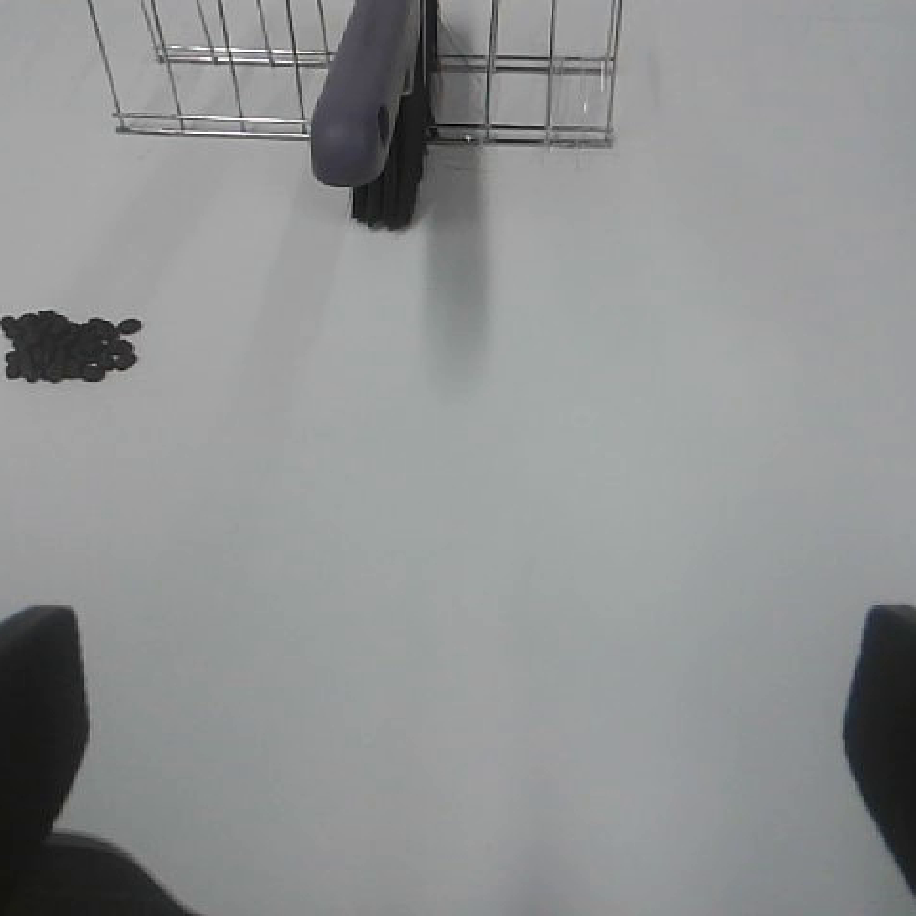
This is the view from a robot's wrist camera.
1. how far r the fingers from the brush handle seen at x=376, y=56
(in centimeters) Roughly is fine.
32 cm.
